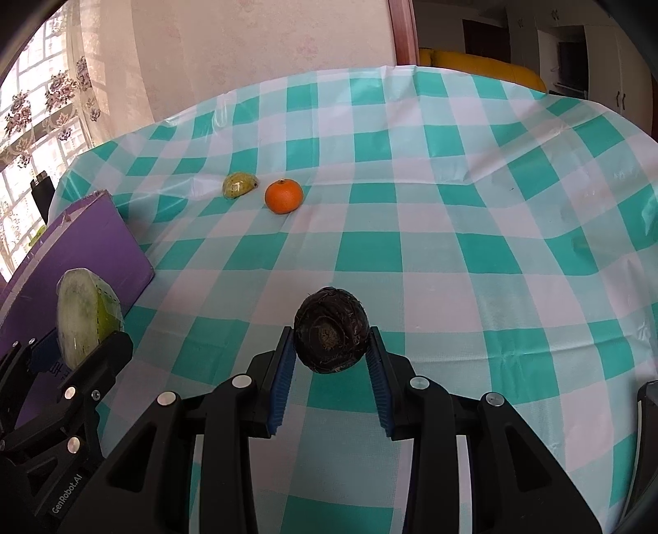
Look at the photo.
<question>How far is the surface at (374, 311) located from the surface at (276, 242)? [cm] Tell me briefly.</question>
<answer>Just about 13.0 cm.</answer>
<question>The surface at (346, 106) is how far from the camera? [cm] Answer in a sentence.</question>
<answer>It's roughly 35.7 cm from the lens.</answer>
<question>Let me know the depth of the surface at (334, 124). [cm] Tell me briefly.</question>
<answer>About 36.6 cm.</answer>
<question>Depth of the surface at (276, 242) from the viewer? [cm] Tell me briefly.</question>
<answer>Somewhere near 25.4 cm.</answer>
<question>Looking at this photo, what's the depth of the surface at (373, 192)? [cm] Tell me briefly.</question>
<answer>Roughly 30.4 cm.</answer>
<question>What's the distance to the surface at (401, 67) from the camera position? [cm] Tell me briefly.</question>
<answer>31.9 cm, roughly.</answer>
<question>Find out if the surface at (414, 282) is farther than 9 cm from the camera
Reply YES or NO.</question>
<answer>YES</answer>
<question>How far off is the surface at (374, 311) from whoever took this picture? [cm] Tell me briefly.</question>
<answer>Roughly 17.8 cm.</answer>
